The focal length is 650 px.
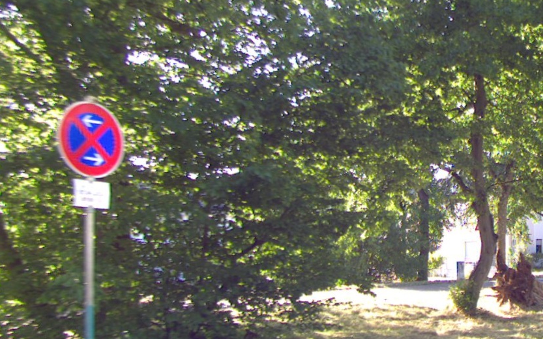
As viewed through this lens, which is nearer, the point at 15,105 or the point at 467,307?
the point at 15,105

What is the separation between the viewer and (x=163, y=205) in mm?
7241

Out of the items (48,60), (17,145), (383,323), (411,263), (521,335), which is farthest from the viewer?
(411,263)

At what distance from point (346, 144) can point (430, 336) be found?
3.08m

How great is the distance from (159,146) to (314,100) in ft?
8.20

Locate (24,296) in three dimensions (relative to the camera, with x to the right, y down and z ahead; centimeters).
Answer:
(-280, 143, 786)

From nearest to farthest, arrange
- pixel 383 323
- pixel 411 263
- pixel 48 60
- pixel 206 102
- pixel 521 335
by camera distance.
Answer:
pixel 48 60 < pixel 206 102 < pixel 521 335 < pixel 383 323 < pixel 411 263

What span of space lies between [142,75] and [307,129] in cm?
210

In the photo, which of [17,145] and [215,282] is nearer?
[17,145]

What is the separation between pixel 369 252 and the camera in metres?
26.7

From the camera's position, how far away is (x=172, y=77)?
856cm

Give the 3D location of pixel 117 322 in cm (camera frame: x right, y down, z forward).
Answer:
(-180, 175, 789)

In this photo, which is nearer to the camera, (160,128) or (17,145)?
(17,145)

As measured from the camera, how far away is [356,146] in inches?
372

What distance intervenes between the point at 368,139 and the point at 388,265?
19.5 metres

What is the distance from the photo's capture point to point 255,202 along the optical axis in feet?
26.9

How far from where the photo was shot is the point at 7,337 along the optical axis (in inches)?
280

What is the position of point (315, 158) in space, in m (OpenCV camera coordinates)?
(0.62, -0.15, 8.96)

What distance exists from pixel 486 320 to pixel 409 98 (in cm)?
426

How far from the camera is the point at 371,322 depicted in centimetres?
1190

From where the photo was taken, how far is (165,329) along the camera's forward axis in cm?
758

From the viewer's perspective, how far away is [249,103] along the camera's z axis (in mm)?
7539

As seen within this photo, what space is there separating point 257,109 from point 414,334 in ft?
14.3
